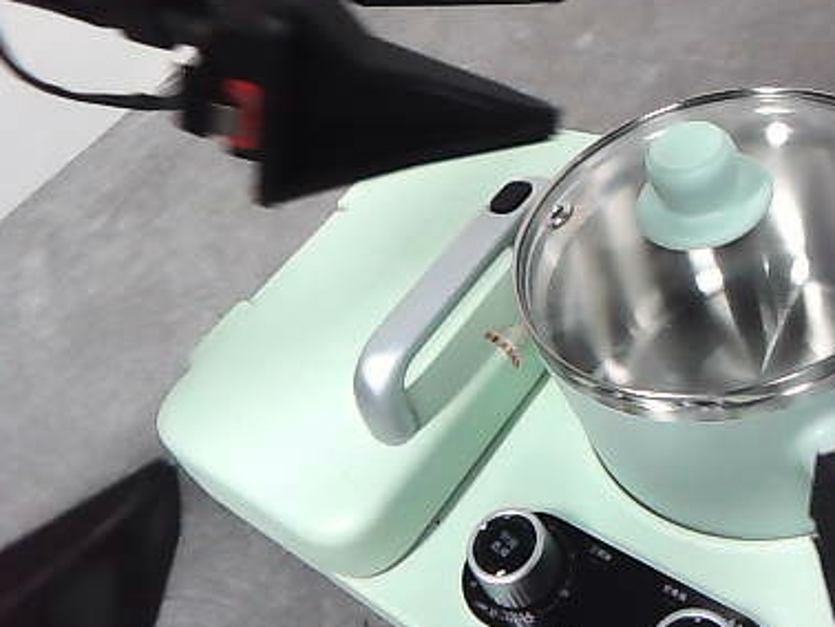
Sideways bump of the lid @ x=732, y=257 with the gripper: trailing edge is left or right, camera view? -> left
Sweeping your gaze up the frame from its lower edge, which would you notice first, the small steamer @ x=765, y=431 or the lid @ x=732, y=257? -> the small steamer
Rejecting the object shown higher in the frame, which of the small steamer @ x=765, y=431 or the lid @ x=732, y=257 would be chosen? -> the small steamer
